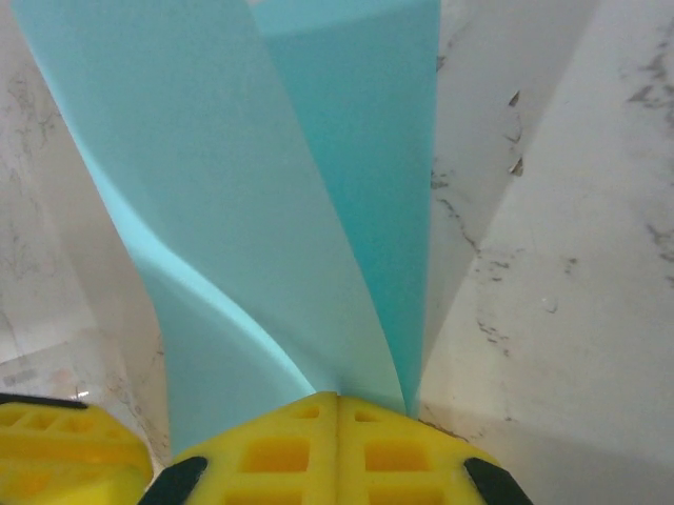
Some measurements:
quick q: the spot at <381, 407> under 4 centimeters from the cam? no
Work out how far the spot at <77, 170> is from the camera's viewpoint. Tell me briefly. Around 18.4 centimeters.
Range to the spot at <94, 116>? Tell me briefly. The depth is 15.6 centimeters.
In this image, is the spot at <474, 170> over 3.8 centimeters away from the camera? yes
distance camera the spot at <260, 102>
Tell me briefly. It's about 9.8 centimeters away.
